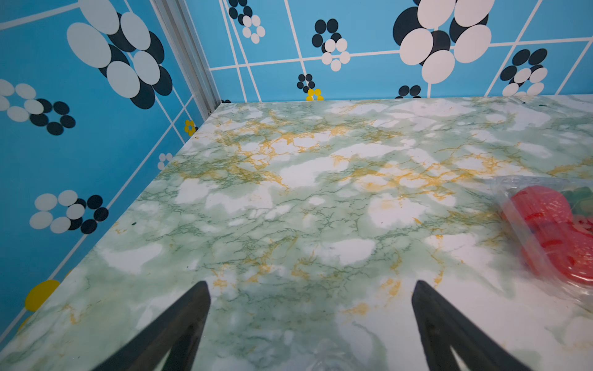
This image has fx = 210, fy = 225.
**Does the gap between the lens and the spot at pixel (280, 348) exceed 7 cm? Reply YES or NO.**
YES.

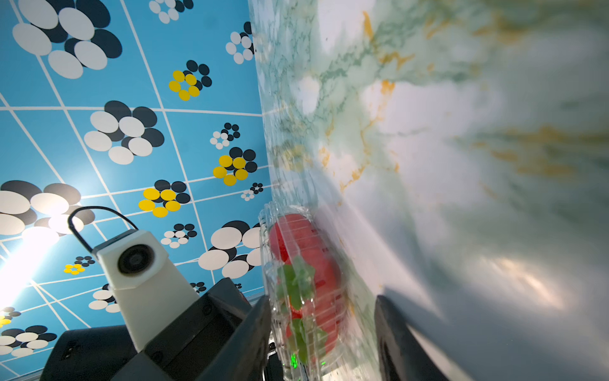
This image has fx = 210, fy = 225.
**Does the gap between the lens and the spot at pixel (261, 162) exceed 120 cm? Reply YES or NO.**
NO.

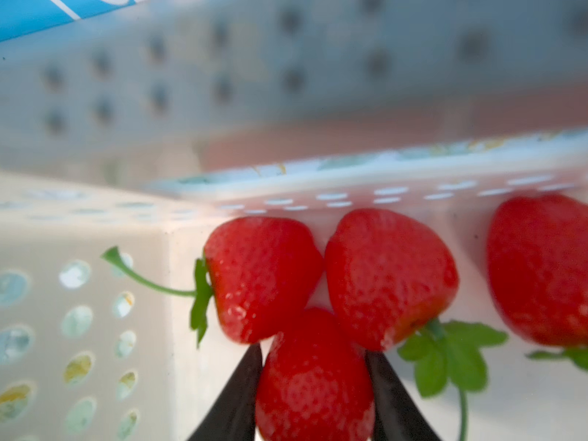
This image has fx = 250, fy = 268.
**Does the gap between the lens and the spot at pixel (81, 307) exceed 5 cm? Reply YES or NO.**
YES.

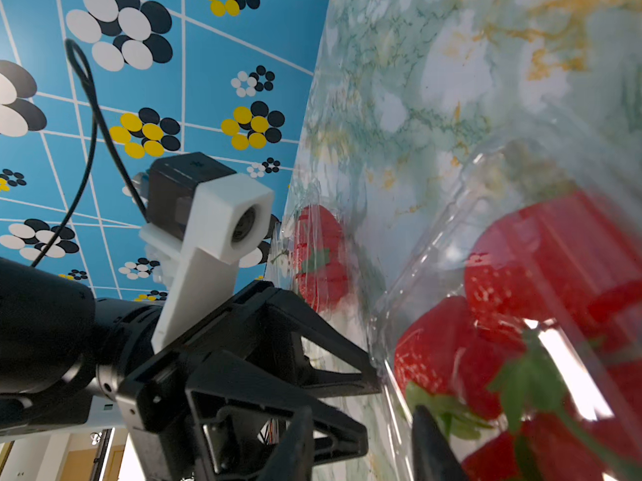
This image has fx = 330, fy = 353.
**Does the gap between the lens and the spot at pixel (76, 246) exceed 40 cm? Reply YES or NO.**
YES.

